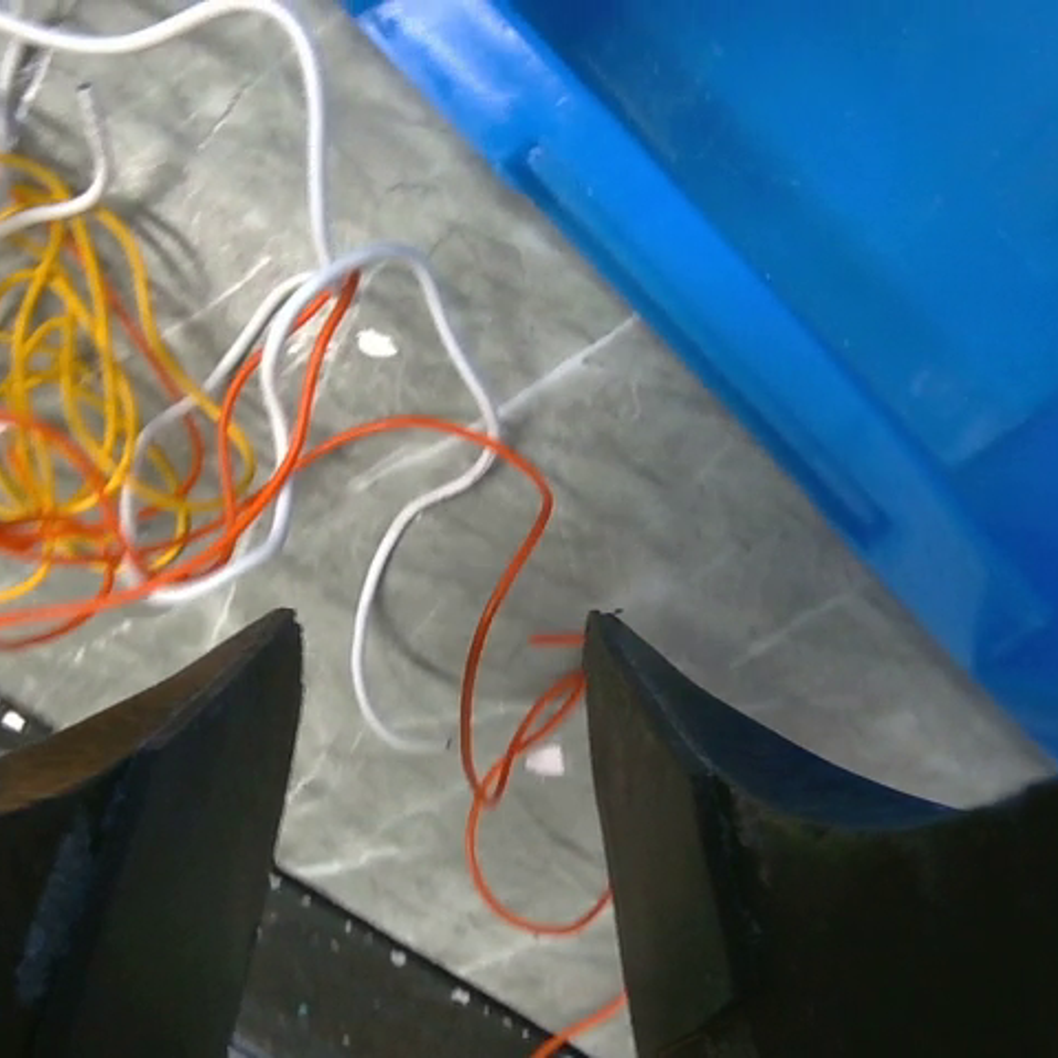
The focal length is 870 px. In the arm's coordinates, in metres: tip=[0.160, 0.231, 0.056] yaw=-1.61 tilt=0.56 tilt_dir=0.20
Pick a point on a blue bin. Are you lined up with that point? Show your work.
Blue bin: pixel (880, 210)
Spot straight below the gripper: (482, 540)
Error right in the image ≈ 0.074 m
Error up in the image ≈ 0.069 m
Image right, in the arm's axes = (cos(yaw), sin(yaw)) = (cos(-1.61), sin(-1.61)) = (-0.039, -0.999)
Image up, in the arm's axes = (-sin(yaw), cos(yaw)) = (0.999, -0.039)
Move = error right · image right + error up · image up = 0.074 · (-0.039, -0.999) + 0.069 · (0.999, -0.039) = (0.066, -0.077) m
New position = tip + move = (0.160, 0.231) + (0.066, -0.077) = (0.226, 0.154) m
Distance to move = √(0.066² + (-0.077)²) = 0.101 m
Lined up (within 0.02 m)? 0.101 ≥ 0.02, so no
